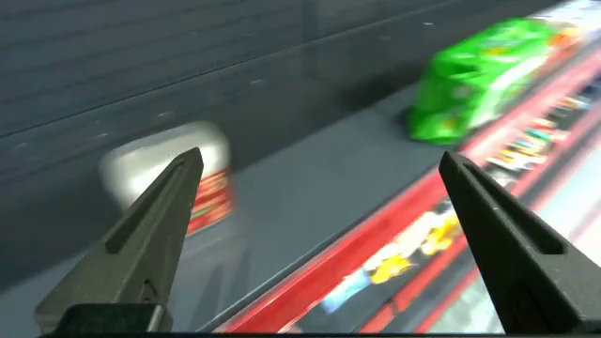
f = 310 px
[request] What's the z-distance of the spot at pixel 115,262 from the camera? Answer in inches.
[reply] 3 in
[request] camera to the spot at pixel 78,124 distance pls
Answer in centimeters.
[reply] 40 cm
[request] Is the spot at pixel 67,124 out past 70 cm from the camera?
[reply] nope
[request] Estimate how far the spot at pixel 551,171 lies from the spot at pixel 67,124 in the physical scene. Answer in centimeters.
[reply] 176 cm
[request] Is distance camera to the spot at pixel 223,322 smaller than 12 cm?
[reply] nope
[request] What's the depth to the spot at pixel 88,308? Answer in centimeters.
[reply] 6 cm
